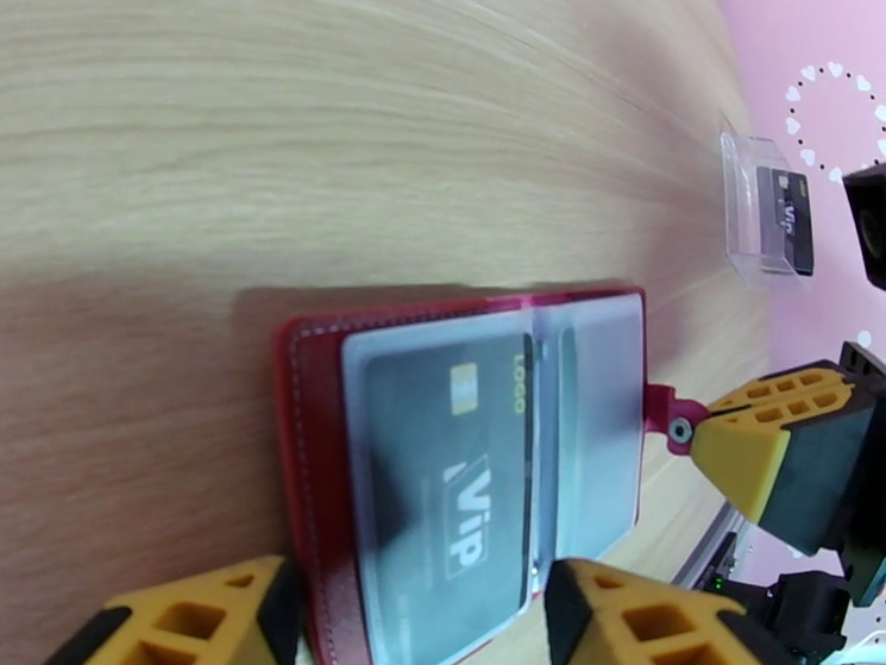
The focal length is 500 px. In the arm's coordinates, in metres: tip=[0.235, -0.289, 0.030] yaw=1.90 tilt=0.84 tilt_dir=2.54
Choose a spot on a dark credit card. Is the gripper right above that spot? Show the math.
Dark credit card: at (446, 475)
Going straight down, the gripper lands at: (388, 561)
Error right in the image ≈ 0.017 m
Error up in the image ≈ 0.018 m
Image right, in the arm's axes = (cos(yaw), sin(yaw)) = (cos(1.90), sin(1.90)) = (-0.323, 0.946)
Image up, in the arm's axes = (-sin(yaw), cos(yaw)) = (-0.946, -0.323)
Move = error right × image right + error up × image up = 0.017 × (-0.323, 0.946) + 0.018 × (-0.946, -0.323) = (-0.023, 0.010) m
New position = tip + move = (0.235, -0.289) + (-0.023, 0.010) = (0.212, -0.279) m
Length of the move = √((-0.023)² + 0.010²) = 0.025 m
Lined up (within 0.02 m)? 0.025 ≥ 0.02, so no
